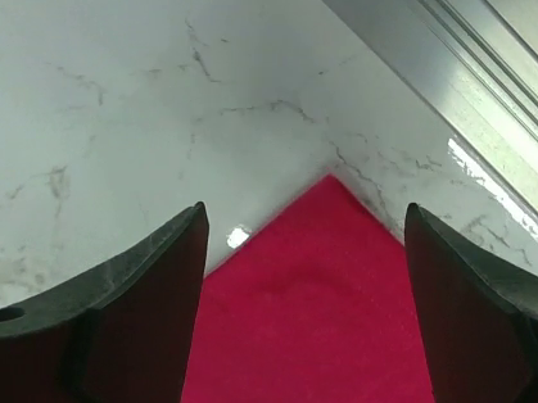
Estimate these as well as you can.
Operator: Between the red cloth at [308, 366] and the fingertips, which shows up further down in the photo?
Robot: the red cloth at [308, 366]
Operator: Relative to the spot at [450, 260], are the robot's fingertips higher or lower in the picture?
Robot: higher
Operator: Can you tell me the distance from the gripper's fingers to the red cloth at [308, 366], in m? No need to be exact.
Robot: approx 0.08 m
